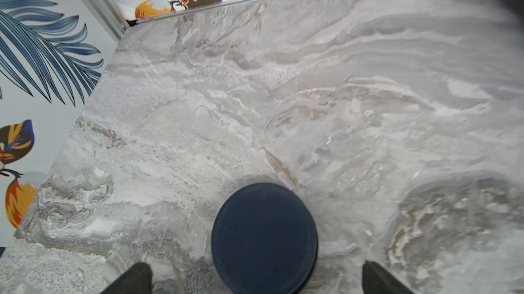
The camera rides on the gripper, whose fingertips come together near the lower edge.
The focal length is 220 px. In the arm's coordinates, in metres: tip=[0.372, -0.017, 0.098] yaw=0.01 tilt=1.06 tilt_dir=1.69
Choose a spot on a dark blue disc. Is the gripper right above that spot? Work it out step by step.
Dark blue disc: at (264, 242)
Going straight down, the gripper lands at: (275, 286)
Offset right in the image ≈ -0.007 m
Offset up in the image ≈ 0.026 m
Image right, in the arm's axes = (cos(yaw), sin(yaw)) = (cos(0.01), sin(0.01)) = (1.000, 0.010)
Image up, in the arm's axes = (-sin(yaw), cos(yaw)) = (-0.010, 1.000)
Move = offset right * image right + offset up * image up = -0.007 * (1.000, 0.010) + 0.026 * (-0.010, 1.000) = (-0.007, 0.026) m
New position = tip + move = (0.372, -0.017) + (-0.007, 0.026) = (0.365, 0.009) m
Length of the move = sqrt((-0.007)^2 + 0.026^2) = 0.027 m
Lined up (within 0.02 m)? 0.027 >= 0.02, so no
